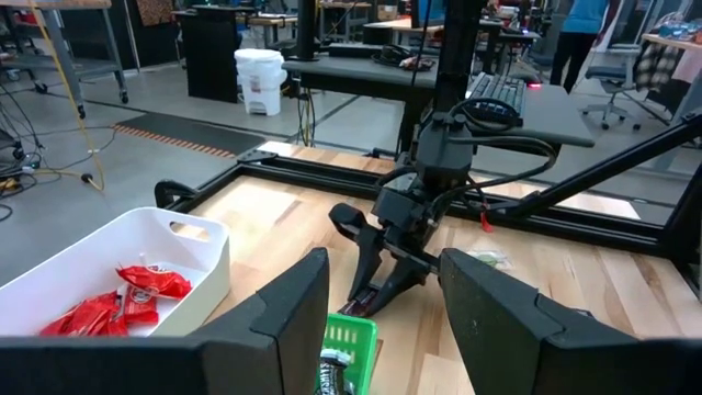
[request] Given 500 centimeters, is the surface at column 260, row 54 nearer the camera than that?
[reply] Yes.
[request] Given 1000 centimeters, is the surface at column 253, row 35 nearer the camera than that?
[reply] Yes.
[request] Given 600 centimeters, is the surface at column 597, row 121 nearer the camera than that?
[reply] Yes.
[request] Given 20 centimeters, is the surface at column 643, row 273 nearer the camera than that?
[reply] No.
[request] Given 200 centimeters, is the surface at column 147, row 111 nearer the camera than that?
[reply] No.
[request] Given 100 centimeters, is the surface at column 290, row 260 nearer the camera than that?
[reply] Yes.
